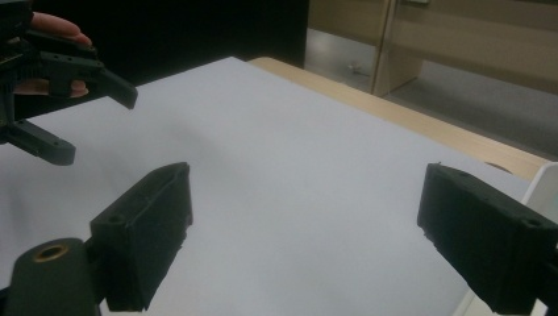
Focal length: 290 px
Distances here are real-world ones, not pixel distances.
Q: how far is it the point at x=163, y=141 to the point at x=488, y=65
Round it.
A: Somewhere around 154cm.
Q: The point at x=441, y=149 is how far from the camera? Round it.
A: I'd say 38cm.
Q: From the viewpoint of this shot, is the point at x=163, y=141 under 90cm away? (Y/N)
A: Y.
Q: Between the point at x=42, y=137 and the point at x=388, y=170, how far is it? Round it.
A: Just about 34cm.
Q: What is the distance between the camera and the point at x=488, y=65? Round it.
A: Close to 134cm.
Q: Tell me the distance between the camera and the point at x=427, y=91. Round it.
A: Roughly 194cm from the viewpoint.
